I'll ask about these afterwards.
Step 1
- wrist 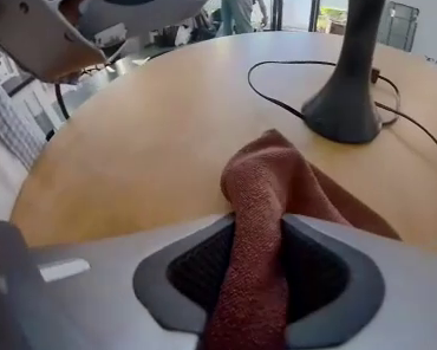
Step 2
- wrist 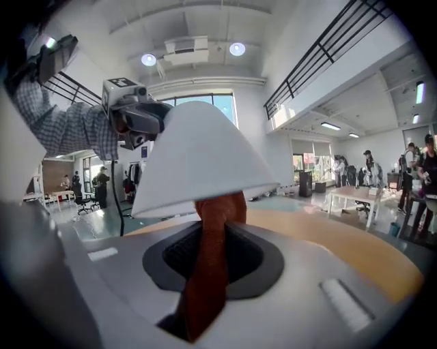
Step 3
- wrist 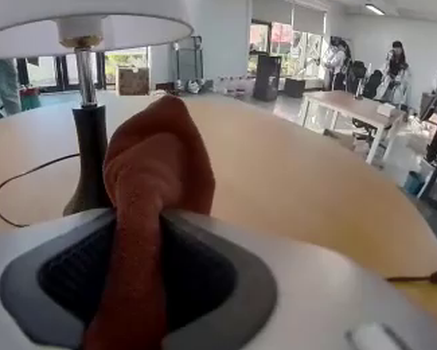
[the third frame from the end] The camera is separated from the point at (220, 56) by 34.1 centimetres.
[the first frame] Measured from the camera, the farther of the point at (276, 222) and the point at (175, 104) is the point at (175, 104).
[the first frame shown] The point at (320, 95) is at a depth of 14.9 centimetres.
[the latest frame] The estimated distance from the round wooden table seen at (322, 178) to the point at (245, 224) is 17.7 centimetres.
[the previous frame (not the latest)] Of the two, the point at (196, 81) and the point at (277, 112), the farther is the point at (196, 81).
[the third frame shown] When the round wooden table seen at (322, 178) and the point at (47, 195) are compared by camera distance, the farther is the round wooden table seen at (322, 178).
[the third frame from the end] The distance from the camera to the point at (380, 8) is 5.9 centimetres.
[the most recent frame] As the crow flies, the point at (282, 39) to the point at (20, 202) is 520.5 centimetres.
